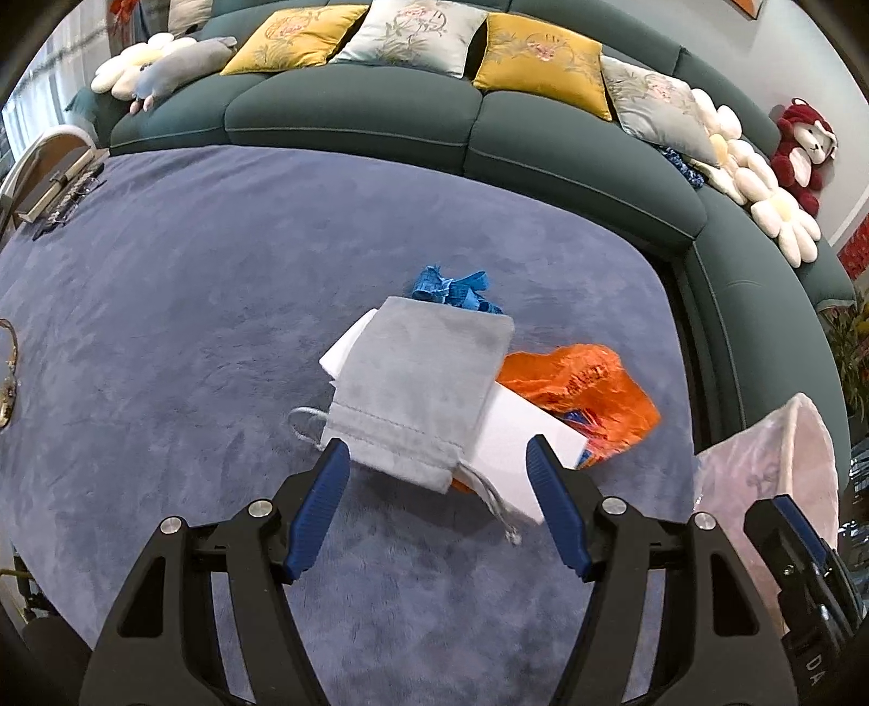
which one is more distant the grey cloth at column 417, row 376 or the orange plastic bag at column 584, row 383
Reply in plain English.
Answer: Measured from the camera, the farther of the grey cloth at column 417, row 376 and the orange plastic bag at column 584, row 383 is the orange plastic bag.
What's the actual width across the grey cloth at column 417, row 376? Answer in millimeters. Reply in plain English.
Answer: For the grey cloth at column 417, row 376, the width is 73 millimetres.
